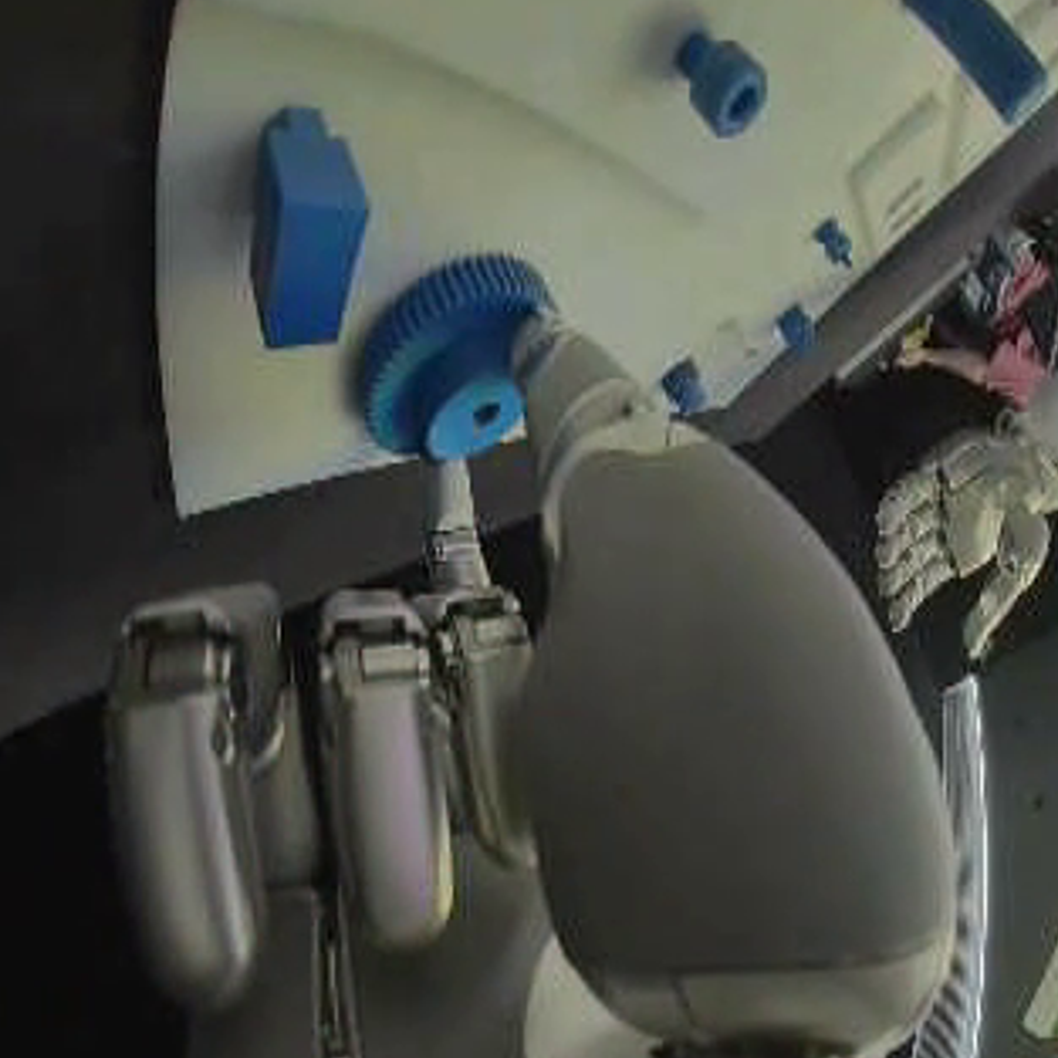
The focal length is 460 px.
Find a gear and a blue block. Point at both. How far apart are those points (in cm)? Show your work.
Gear: pixel (461, 359), depth ≈ 10.8 cm
Blue block: pixel (309, 221), depth ≈ 4.7 cm
Offset across the image ≈ 0.7 cm
Depth offset = 10.8 − 4.7 = 6.1 cm
Straight-line distance = √(offset across the image² + depth offset²) = √(0.7² + 6.1²) = 6.1 cm
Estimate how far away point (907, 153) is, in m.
0.141
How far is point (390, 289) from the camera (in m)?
0.094
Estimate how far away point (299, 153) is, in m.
0.047
